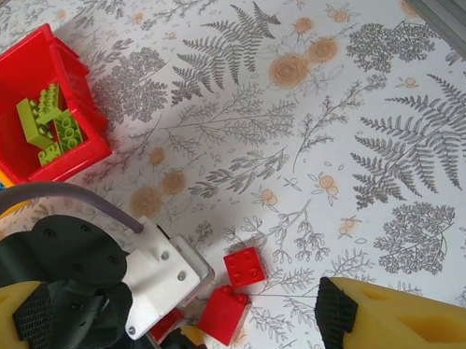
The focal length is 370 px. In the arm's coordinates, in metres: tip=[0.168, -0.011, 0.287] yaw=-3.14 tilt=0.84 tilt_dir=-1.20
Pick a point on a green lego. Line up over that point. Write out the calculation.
Green lego: pixel (38, 134)
Where the gripper would land: (294, 284)
Error right in the image ≈ -0.288 m
Error up in the image ≈ 0.182 m
Image right, in the arm's axes = (cos(yaw), sin(yaw)) = (cos(-3.14), sin(-3.14)) = (-1.000, -0.002)
Image up, in the arm's axes = (-sin(yaw), cos(yaw)) = (0.002, -1.000)
Move = error right × image right + error up × image up = -0.288 × (-1.000, -0.002) + 0.182 × (0.002, -1.000) = (0.288, -0.181) m
Goal = tip + move = (0.168, -0.011) + (0.288, -0.181) = (0.456, -0.192) m
Distance to move = √(0.288² + (-0.181)²) = 0.340 m
Lined up before the move (within 0.02 m)? 0.340 ≥ 0.02, so no
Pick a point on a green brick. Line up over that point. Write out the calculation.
Green brick: pixel (49, 110)
Where the gripper would land: (294, 284)
Error right in the image ≈ -0.275 m
Error up in the image ≈ 0.213 m
Image right, in the arm's axes = (cos(yaw), sin(yaw)) = (cos(-3.14), sin(-3.14)) = (-1.000, -0.002)
Image up, in the arm's axes = (-sin(yaw), cos(yaw)) = (0.002, -1.000)
Move = error right × image right + error up × image up = -0.275 × (-1.000, -0.002) + 0.213 × (0.002, -1.000) = (0.275, -0.212) m
Goal = tip + move = (0.168, -0.011) + (0.275, -0.212) = (0.443, -0.223) m
Distance to move = √(0.275² + (-0.212)²) = 0.347 m
Lined up before the move (within 0.02 m)? 0.347 ≥ 0.02, so no
